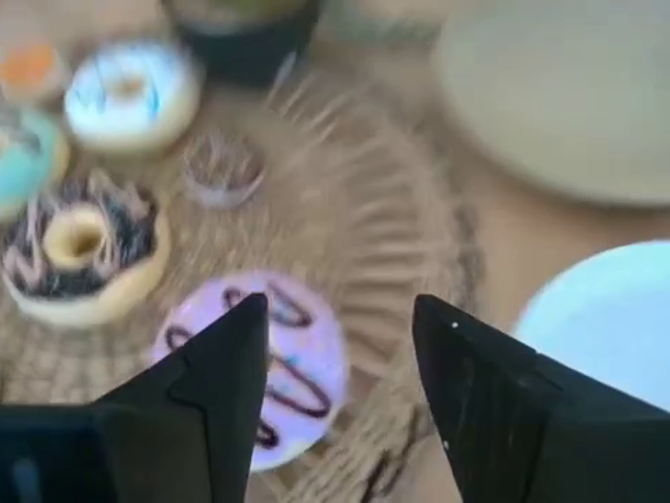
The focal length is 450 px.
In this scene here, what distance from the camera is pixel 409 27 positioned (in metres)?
0.33

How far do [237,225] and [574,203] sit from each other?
7.20 inches

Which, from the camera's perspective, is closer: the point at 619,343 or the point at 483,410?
the point at 483,410

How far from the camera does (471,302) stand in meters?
0.22

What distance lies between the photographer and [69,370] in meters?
0.20

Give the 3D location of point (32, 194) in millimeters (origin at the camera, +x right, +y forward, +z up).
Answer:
(-169, 238, 32)

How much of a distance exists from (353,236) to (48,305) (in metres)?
0.15

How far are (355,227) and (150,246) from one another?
10.5 cm

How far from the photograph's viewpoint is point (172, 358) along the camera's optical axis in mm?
70

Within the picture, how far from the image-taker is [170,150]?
27.1cm

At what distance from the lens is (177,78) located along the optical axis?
26.3 centimetres

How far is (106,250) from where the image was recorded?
0.20 metres

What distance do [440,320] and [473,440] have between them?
0.074 feet

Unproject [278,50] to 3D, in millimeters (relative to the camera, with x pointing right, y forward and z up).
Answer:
(-35, 276, 124)

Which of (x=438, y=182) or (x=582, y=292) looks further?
(x=438, y=182)

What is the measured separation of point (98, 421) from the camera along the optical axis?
0.110ft

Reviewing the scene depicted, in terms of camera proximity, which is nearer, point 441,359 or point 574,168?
point 441,359

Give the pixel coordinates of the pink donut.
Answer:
(303, 355)
